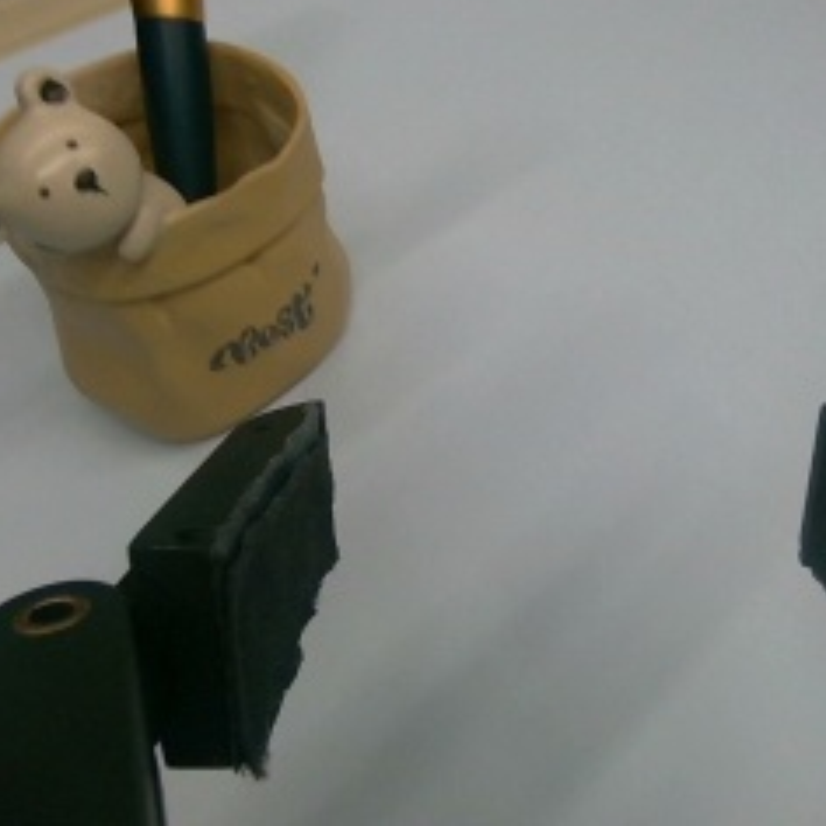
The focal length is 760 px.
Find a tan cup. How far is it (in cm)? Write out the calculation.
Location: (197, 327)
Edge pixels: (79, 387), (317, 150)
Apparent size = √((317 − 79)² + (387 − 150)²) = 336 px
Real size ≈ 9.1 cm
Distance from the camera = focal length × real size / apparent size = 760 × 9.1 / 336 = 20.6 cm
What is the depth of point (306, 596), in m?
0.089
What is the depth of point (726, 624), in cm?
20.3
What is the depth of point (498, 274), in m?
0.268
